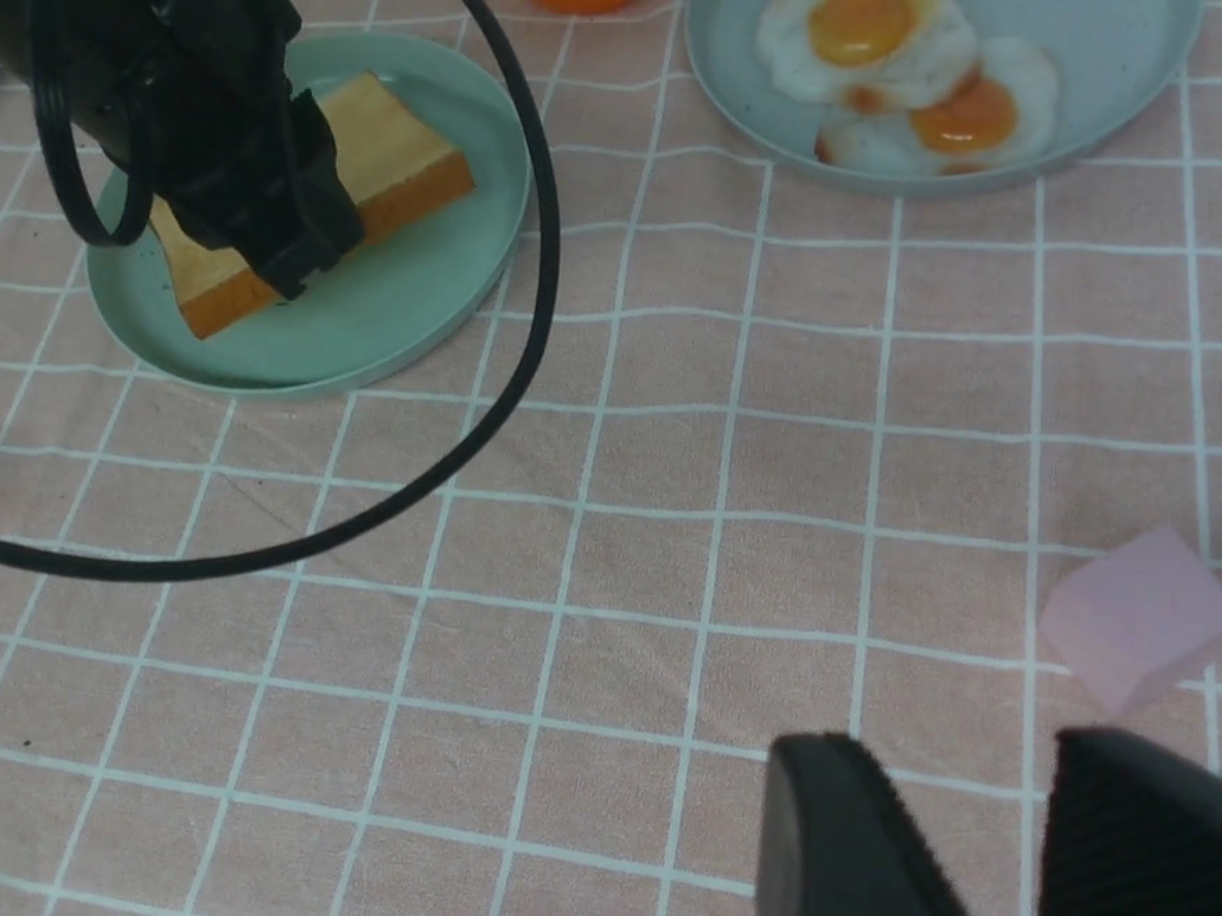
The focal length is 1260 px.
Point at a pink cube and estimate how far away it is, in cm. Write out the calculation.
Location: (1143, 617)
Opposite edges: (1073, 670), (1205, 568)
Size in the image = sqrt((1205 - 1073)**2 + (670 - 568)**2) = 167 px
True size ~ 4.4 cm
Distance from the camera = focal length * true size / size in the image = 1260 * 4.4 / 167 = 33.2 cm
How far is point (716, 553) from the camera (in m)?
0.417
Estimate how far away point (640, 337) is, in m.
0.464
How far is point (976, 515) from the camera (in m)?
0.403
